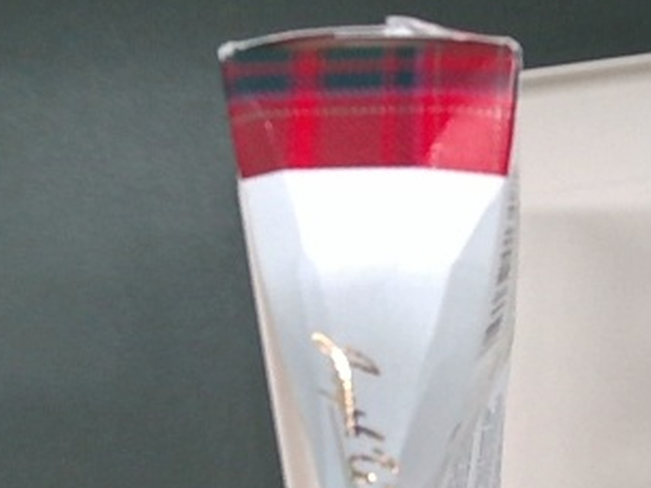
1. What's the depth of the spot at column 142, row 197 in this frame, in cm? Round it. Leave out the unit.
37
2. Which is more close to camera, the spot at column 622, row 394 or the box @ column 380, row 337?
box @ column 380, row 337
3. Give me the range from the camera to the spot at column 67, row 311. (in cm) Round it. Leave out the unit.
37
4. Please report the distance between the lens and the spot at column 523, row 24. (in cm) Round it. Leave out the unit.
34
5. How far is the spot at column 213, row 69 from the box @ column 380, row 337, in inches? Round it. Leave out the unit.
10
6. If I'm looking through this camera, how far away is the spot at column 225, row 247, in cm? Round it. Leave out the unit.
36
